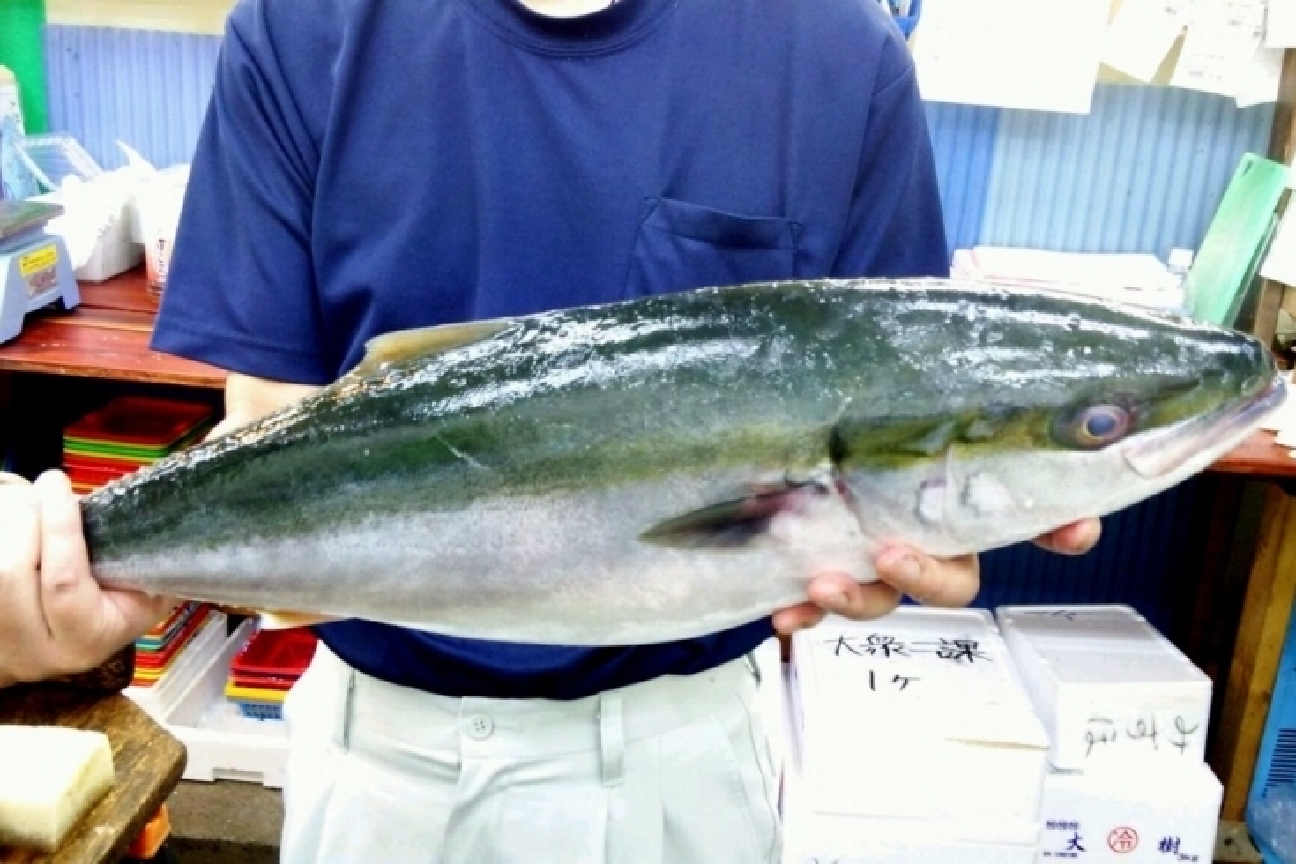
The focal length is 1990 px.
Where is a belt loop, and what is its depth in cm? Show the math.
Pixel: (610, 739)
Edges: (605, 693), (614, 785)
Size in the image = sqrt((614 - 605)**2 + (785 - 693)**2) = 92 px
Physical size ~ 6.4 cm
Depth = focal length * physical size / size in the image = 1990 * 6.4 / 92 = 138.4 cm
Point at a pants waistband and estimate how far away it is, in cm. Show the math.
Pixel: (528, 713)
Edges: (337, 713), (753, 699)
Size in the image = sqrt((753 - 337)**2 + (713 - 699)**2) = 416 px
Physical size ~ 28.8 cm
Depth = focal length * physical size / size in the image = 1990 * 28.8 / 416 = 137.8 cm
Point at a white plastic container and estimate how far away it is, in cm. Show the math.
Pixel: (1108, 685)
Edges: (997, 616), (1205, 744)
Size in the image = sqrt((1205 - 997)**2 + (744 - 616)**2) = 244 px
Physical size ~ 24.8 cm
Depth = focal length * physical size / size in the image = 1990 * 24.8 / 244 = 202.3 cm
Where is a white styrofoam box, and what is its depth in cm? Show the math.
Pixel: (917, 722)
Edges: (792, 655), (1041, 787)
Size in the image = sqrt((1041 - 792)**2 + (787 - 655)**2) = 282 px
Physical size ~ 27.6 cm
Depth = focal length * physical size / size in the image = 1990 * 27.6 / 282 = 194.8 cm
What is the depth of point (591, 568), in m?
1.194
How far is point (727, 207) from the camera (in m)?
1.348
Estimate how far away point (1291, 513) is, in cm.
207.7
